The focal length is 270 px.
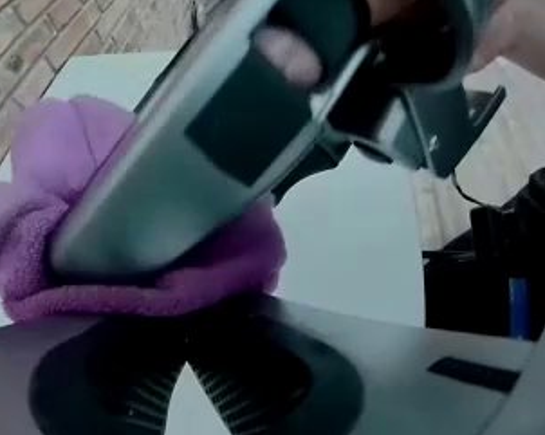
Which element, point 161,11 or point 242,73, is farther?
point 161,11

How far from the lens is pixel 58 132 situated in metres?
0.076

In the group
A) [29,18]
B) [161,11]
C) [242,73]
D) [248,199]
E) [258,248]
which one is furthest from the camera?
[161,11]

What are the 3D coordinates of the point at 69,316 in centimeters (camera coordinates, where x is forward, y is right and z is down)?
(5.6, -4.8, 2.8)

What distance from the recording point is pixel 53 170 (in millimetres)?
74

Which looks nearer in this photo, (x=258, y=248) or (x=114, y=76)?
(x=258, y=248)

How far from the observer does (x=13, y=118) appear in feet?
0.979

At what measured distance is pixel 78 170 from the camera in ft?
0.257

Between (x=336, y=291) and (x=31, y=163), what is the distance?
30.4 centimetres

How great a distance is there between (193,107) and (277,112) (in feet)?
0.068

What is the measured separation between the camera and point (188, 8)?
3.676 feet

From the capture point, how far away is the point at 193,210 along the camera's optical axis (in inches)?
2.91

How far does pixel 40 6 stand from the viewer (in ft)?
0.908

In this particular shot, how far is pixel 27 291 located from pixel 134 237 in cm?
4.4

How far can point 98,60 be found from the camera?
39.8cm

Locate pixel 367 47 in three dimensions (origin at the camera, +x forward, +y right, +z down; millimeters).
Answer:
(80, 34, -52)

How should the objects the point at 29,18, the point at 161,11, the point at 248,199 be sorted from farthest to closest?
the point at 161,11 > the point at 29,18 > the point at 248,199

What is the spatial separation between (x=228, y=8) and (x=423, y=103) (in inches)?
3.52

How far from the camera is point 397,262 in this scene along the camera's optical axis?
0.335m

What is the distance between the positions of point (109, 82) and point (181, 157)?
1.530 ft

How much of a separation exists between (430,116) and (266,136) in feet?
0.279

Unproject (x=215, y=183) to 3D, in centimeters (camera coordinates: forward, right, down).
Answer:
(7.0, -1.4, -0.9)

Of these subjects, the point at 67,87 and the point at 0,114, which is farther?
the point at 67,87
